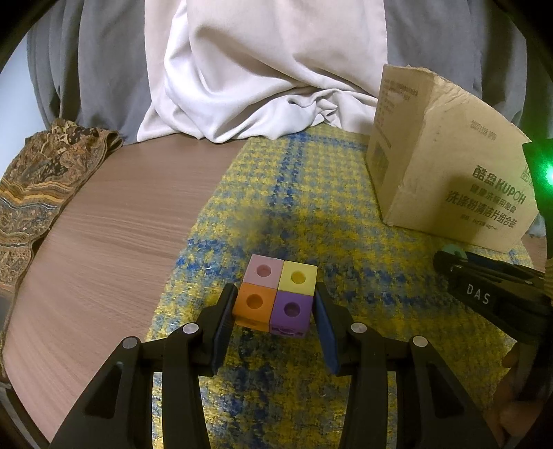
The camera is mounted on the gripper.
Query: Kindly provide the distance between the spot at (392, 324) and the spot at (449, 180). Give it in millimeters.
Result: 131 millimeters
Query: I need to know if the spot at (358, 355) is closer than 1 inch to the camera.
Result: Nope
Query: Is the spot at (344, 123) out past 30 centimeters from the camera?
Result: Yep
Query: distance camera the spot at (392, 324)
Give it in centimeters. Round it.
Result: 13 centimeters
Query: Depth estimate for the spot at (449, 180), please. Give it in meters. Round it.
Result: 0.13 meters
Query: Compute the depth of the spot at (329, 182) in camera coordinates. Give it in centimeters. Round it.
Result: 24 centimeters
